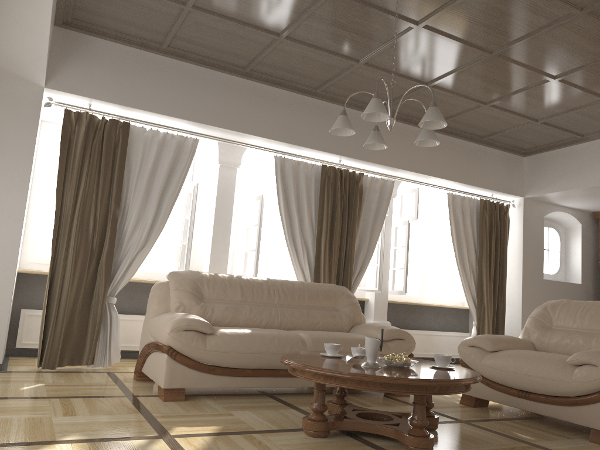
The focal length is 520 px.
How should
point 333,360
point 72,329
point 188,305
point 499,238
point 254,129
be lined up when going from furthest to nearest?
point 499,238 → point 254,129 → point 72,329 → point 188,305 → point 333,360

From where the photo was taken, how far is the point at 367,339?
9.44 ft

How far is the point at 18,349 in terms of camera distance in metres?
4.84

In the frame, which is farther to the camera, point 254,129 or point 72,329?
point 254,129

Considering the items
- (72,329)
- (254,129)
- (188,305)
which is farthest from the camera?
(254,129)

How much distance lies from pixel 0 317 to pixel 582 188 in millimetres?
6224

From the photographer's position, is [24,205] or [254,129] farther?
[254,129]

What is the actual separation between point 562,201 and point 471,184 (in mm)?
1470

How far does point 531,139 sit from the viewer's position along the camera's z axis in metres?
6.44

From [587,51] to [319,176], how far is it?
8.96 feet

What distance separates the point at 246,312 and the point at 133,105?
6.93 ft

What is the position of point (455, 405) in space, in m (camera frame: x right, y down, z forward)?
(1.22, 1.42, 4.07)

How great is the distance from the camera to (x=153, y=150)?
4866 millimetres

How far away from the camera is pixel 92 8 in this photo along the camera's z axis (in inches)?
164

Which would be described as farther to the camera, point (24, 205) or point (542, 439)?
point (24, 205)

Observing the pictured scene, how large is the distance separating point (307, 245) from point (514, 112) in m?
2.66

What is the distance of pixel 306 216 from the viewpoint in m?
5.56

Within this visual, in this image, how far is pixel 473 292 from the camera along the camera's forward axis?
661 cm

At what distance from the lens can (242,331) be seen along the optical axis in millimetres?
3749

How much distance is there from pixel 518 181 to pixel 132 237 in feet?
16.4

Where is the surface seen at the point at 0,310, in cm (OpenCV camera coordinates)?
(-232, 67, 403)

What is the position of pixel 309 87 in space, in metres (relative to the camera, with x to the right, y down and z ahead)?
(0.10, -1.42, 5.37)

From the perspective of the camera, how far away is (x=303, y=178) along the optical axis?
5586 millimetres
